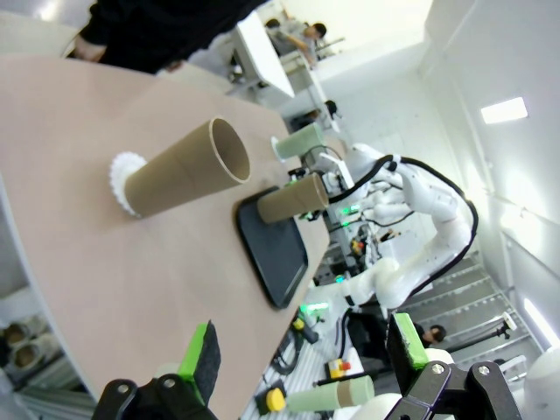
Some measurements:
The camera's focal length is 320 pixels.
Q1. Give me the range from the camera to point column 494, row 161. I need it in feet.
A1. ~11.4ft.

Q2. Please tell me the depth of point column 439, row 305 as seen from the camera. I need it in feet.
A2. ~14.7ft.

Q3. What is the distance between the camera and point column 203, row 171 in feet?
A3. ~1.1ft.

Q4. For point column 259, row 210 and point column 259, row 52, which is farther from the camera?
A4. Point column 259, row 52.

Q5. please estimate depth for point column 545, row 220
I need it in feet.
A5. ~8.5ft.

